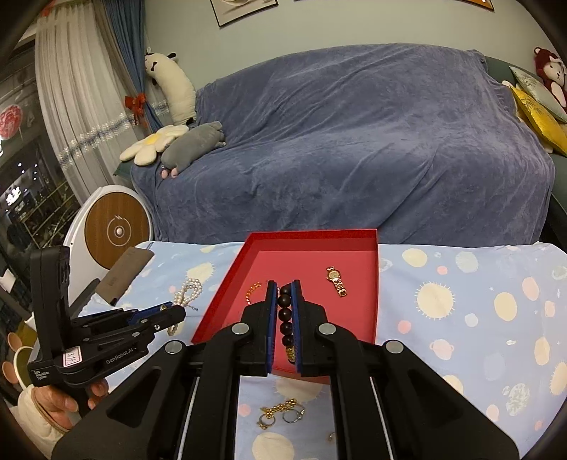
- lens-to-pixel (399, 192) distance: 26.2 inches.
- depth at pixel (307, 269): 14.8 inches.
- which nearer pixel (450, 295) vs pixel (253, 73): Pixel (450, 295).
